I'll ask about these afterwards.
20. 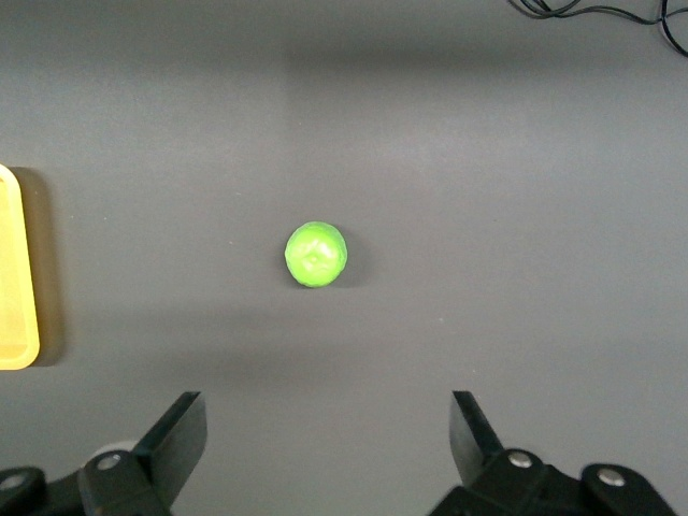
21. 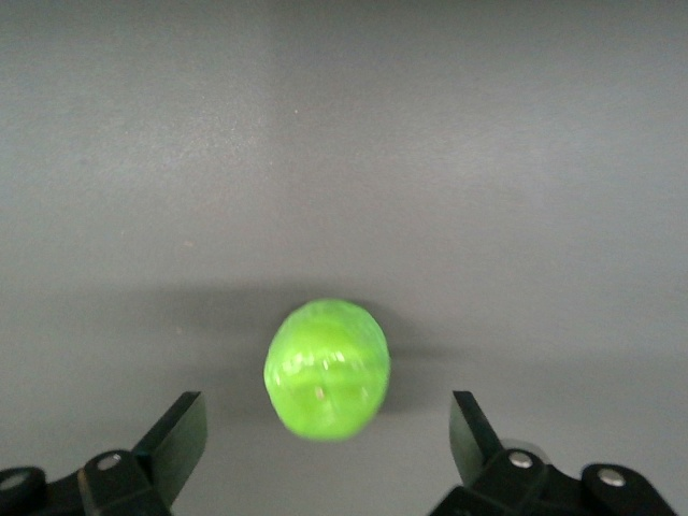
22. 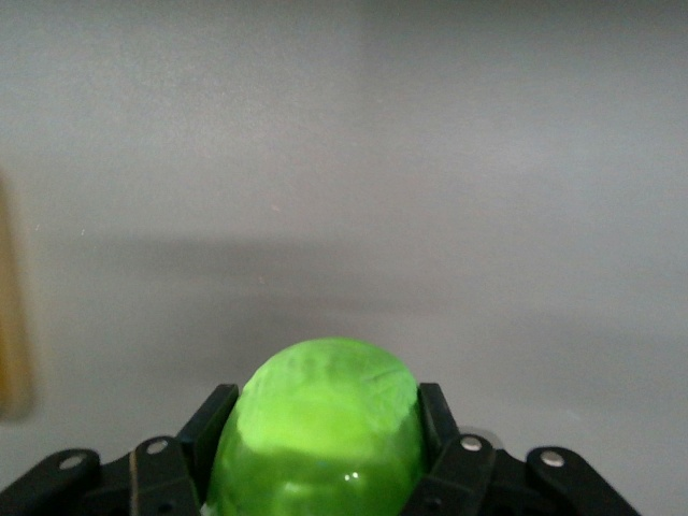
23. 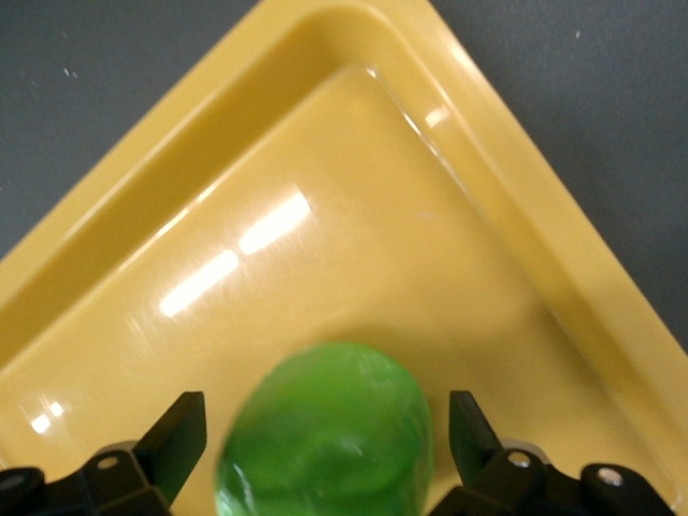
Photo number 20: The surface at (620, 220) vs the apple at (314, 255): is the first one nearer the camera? no
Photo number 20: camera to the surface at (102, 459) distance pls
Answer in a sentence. Its depth is about 4.2 in.
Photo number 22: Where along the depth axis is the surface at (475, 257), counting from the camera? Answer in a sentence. Its depth is about 13.1 in.
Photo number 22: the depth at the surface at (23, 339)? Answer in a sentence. It's 15.2 in away.
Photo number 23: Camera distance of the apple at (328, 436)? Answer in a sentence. I'd estimate 4.9 in.
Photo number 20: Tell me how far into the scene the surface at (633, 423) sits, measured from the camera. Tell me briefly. 22.1 in.
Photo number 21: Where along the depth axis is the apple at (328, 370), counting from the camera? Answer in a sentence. The apple at (328, 370) sits about 7.9 in away.
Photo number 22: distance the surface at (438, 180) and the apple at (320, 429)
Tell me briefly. Best guess: 9.9 in.
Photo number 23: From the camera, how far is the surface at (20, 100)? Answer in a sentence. The depth is 7.7 in.
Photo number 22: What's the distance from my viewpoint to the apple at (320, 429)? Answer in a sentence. The depth is 4.3 in.
